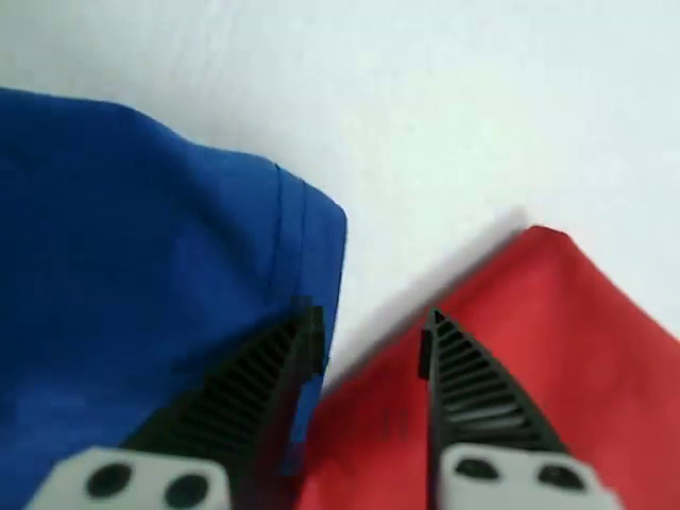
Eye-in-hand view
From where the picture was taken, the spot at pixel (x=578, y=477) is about 75 mm away.
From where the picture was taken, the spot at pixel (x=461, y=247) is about 174 mm away.
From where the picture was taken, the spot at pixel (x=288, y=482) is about 147 mm away.
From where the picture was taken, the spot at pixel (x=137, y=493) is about 69 mm away.
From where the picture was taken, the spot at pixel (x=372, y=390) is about 156 mm away.
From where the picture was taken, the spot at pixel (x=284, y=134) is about 155 mm away.
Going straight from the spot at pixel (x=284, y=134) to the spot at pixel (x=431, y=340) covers 81 mm.
